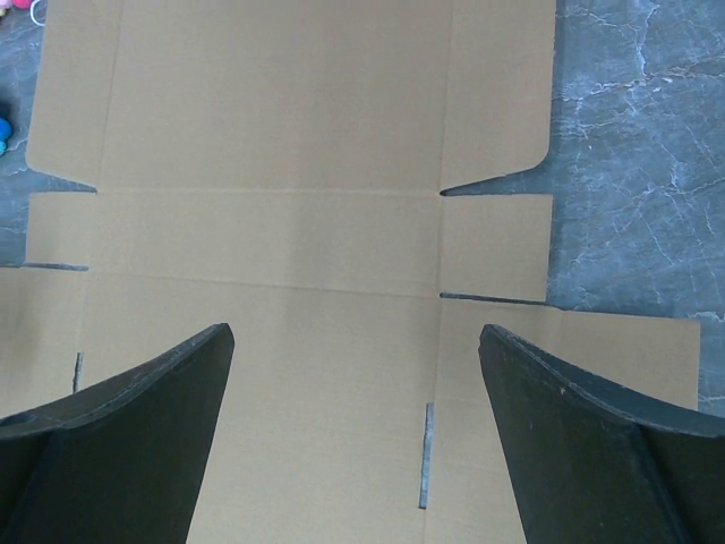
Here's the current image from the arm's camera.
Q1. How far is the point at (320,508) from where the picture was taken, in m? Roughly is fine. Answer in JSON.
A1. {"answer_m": 0.26}

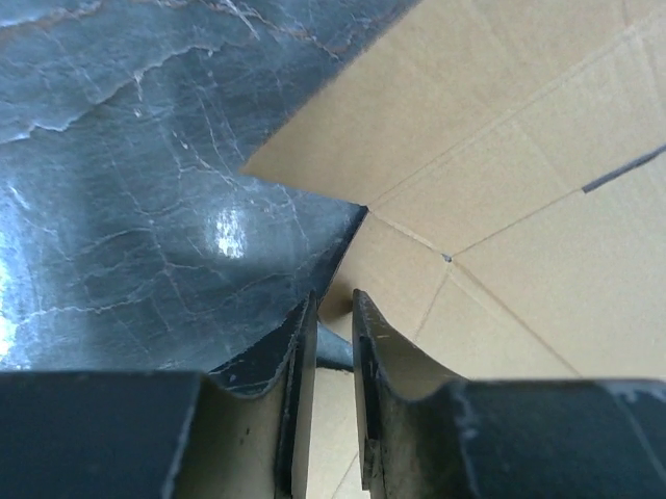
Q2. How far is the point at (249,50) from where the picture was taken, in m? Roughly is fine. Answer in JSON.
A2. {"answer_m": 0.13}

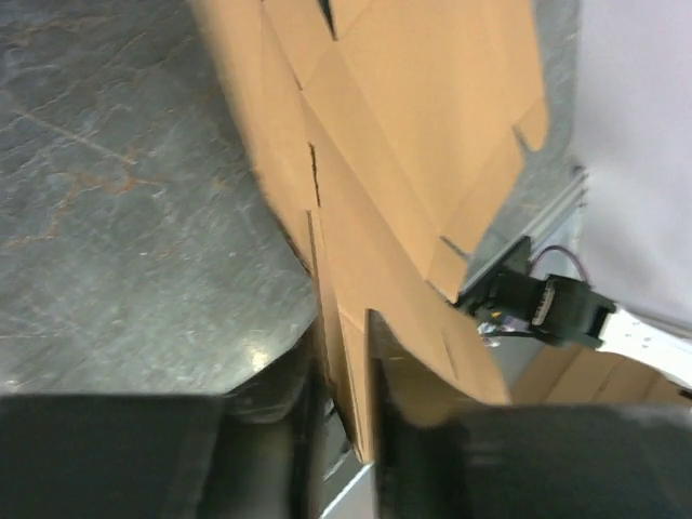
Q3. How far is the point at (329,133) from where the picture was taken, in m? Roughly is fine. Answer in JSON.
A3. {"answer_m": 0.34}

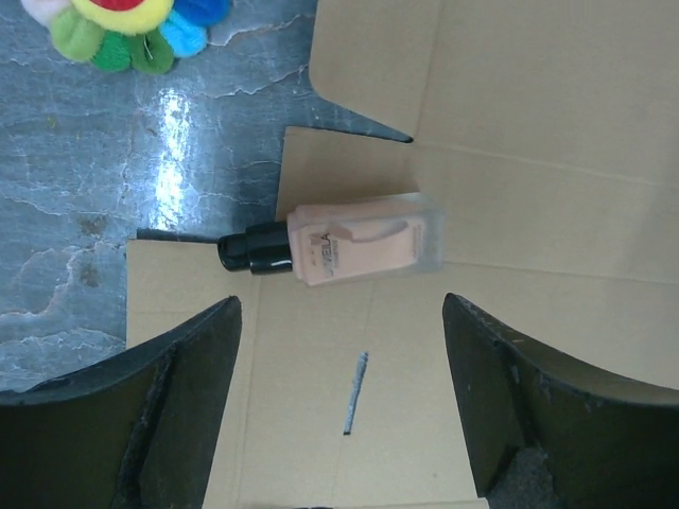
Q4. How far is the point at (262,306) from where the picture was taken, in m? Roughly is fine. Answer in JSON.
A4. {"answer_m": 0.22}

